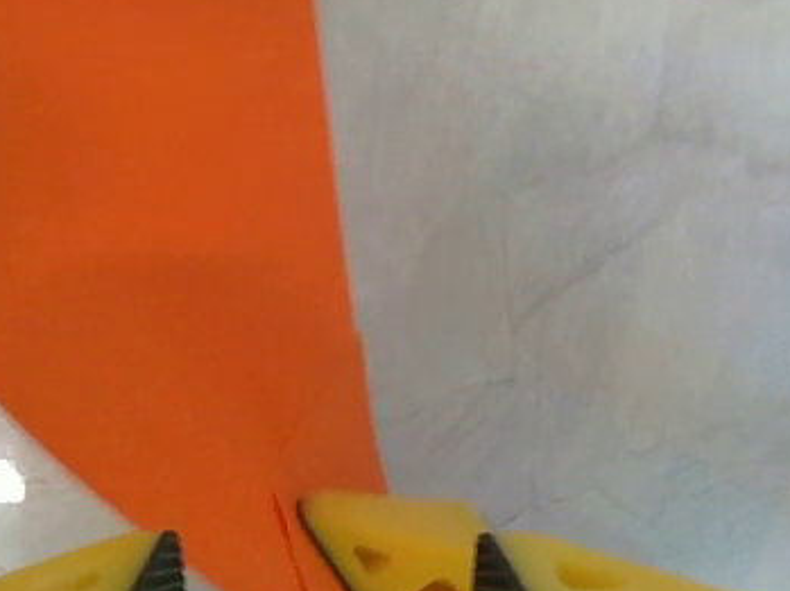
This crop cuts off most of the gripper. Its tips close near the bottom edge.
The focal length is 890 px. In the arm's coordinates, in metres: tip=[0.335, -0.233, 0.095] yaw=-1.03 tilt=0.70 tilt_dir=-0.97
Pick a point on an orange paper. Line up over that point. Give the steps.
Orange paper: pixel (69, 143)
Where the gripper would land: (27, 319)
Gap right in the picture ≈ 0.011 m
Gap up in the picture ≈ 0.028 m
Picture right, in the arm's axes = (cos(yaw), sin(yaw)) = (cos(-1.03), sin(-1.03)) = (0.515, -0.857)
Picture up, in the arm's axes = (-sin(yaw), cos(yaw)) = (0.857, 0.515)
Move = gap right × picture right + gap up × picture up = 0.011 × (0.515, -0.857) + 0.028 × (0.857, 0.515) = (0.030, 0.005) m
New position = tip + move = (0.335, -0.233) + (0.030, 0.005) = (0.365, -0.228) m
Distance to move = √(0.030² + 0.005²) = 0.030 m
Lined up already (within 0.02 m)? 0.030 ≥ 0.02, so no
